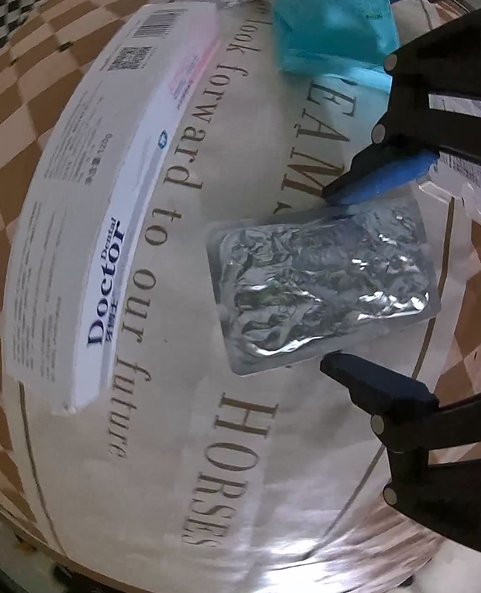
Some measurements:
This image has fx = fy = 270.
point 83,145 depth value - 83 millimetres.
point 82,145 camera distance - 83 millimetres.
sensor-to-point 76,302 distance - 86 millimetres.
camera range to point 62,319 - 86 millimetres.
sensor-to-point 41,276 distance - 86 millimetres.
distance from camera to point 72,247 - 85 millimetres.
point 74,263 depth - 86 millimetres.
